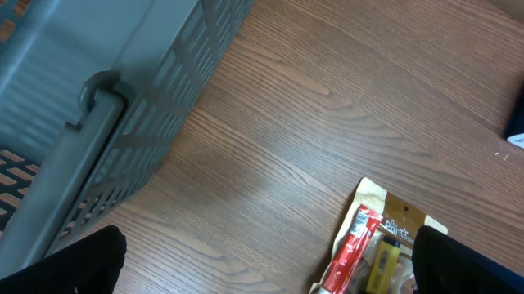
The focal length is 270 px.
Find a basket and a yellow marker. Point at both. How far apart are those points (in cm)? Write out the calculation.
Basket: at (139, 60), depth ≈ 14.2 cm
Yellow marker: at (382, 270), depth ≈ 36.3 cm
Gap in the image plane ≈ 31.7 cm
Depth gap = 36.3 − 14.2 = 22.1 cm
Distance = √(gap in the image plane² + depth gap²) = √(31.7² + 22.1²) = 38.6 cm
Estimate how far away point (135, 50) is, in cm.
14.2
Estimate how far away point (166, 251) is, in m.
0.38
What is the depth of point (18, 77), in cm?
35.9
